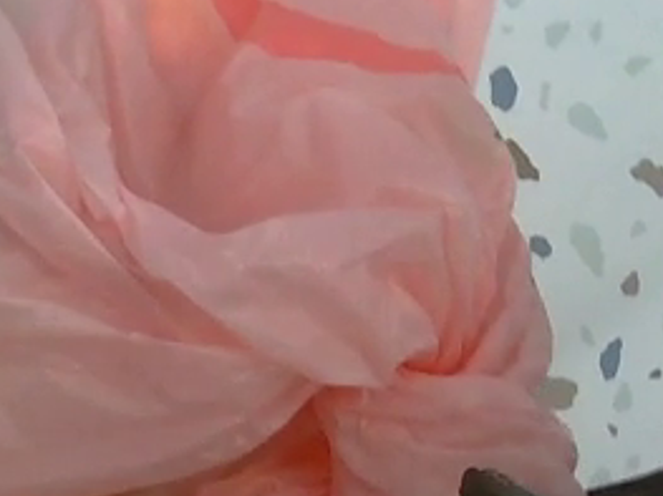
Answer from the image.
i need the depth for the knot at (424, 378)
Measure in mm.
Close to 167 mm.

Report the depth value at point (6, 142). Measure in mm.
Close to 146 mm.

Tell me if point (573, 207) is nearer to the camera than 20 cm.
No.

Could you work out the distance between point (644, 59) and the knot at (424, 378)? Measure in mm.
The distance is about 264 mm.

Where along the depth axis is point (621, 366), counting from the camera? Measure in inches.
The depth is 14.3 in.

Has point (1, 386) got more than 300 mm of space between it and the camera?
No.

